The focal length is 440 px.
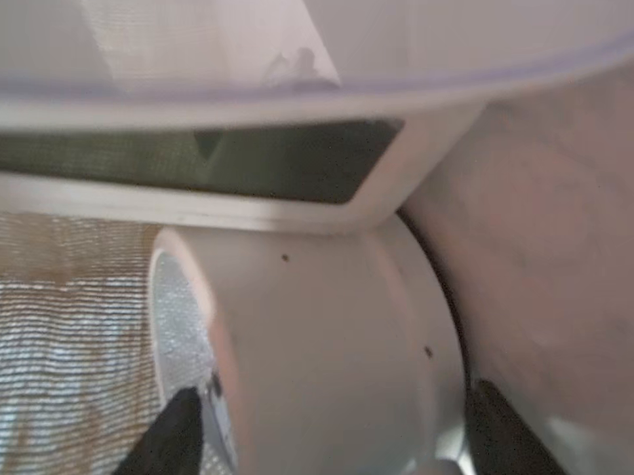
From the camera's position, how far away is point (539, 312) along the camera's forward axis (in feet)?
0.31

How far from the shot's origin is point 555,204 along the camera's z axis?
0.275 ft

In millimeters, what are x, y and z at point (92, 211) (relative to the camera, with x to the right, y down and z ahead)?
(-44, -5, 87)

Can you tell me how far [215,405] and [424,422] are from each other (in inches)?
1.69

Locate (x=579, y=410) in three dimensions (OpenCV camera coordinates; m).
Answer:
(0.052, 0.031, 0.091)

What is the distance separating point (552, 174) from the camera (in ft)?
0.27

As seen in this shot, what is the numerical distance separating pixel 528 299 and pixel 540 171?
0.03 metres

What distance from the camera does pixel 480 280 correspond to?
4.14 inches

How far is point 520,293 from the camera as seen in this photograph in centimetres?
9.6

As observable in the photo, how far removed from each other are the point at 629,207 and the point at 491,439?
4.3 centimetres

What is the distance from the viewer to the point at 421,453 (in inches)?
3.82

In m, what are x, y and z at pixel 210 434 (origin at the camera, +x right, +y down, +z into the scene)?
(-0.019, 0.032, 0.085)

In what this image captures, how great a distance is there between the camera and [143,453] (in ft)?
0.26

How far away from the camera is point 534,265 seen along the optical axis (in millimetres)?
91

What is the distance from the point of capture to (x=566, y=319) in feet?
0.29

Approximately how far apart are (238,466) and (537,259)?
67 millimetres
